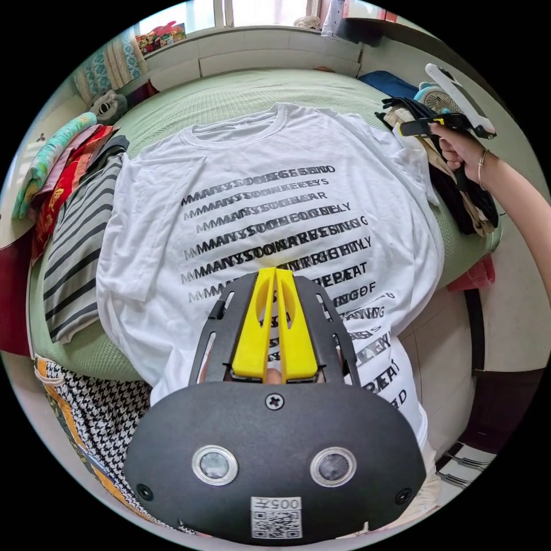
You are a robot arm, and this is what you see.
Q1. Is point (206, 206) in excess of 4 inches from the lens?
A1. yes

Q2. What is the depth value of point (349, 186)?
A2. 7.7 inches

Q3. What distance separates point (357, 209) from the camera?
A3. 7.2 inches

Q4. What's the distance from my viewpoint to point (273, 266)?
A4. 6.8 inches

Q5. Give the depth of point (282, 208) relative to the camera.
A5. 7.3 inches

